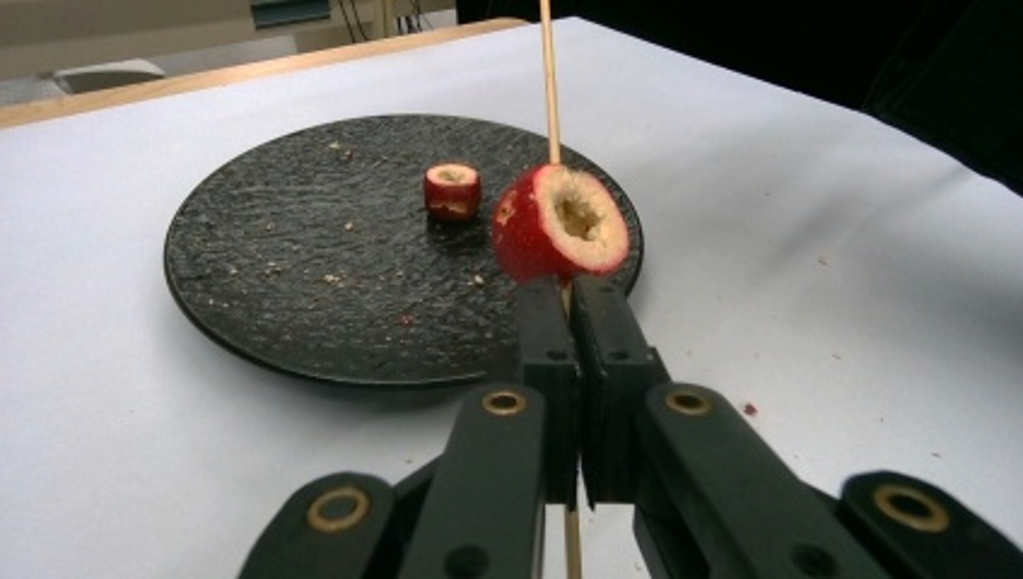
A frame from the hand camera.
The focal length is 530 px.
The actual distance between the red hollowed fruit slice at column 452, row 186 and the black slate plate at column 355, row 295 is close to 2.9 inches.
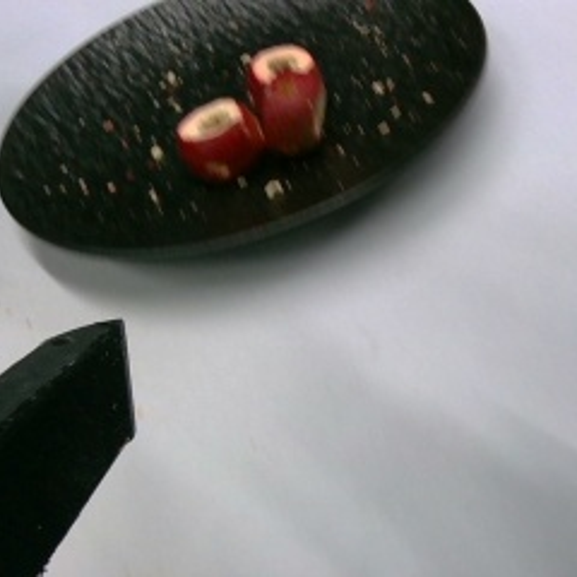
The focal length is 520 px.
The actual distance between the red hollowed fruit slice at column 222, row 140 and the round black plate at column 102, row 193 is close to 2.1 inches.
